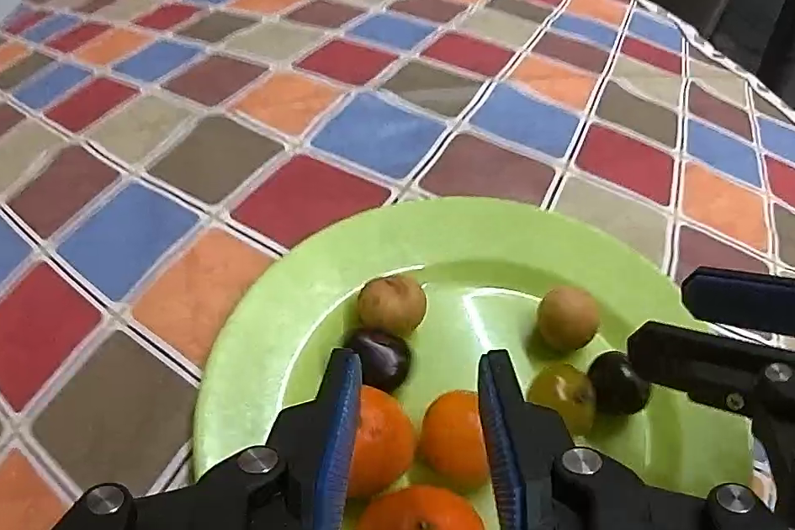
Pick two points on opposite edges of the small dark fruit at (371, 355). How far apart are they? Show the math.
Real span ≈ 2.6 cm
Endpoints: (344, 343), (408, 372)
Apparent span = √((408 - 344)² + (372 - 343)²) = 70 px
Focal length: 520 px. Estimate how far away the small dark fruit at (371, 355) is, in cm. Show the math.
Distance from the camera = focal length · real span / apparent span = 520 · 2.6 / 70 = 19.3 cm
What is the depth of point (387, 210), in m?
0.25
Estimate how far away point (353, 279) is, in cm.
22.5
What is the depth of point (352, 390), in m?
0.11
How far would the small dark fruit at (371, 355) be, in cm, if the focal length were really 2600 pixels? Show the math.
Distance from the camera = focal length · real span / apparent span = 2600 · 2.6 / 70 = 96.6 cm
